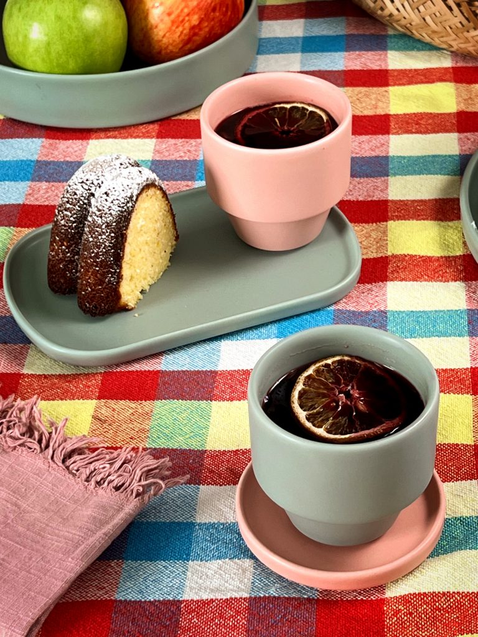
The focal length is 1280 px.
Between the slice of bundt cake at (124, 241) and the pink saucer at (331, 558), the one that lies farther from the camera is the slice of bundt cake.
The distance between the lens and the sage green ceramic mug at (334, 468) is 55.6 centimeters.
The real-world width of the slice of bundt cake at (124, 241) is close to 5.1 centimeters.
To fit around the pink ceramic mug at (279, 175), the fingers should spread 8.5 centimeters.
The span of the slice of bundt cake at (124, 241) along its longest direction is 8.8 centimeters.
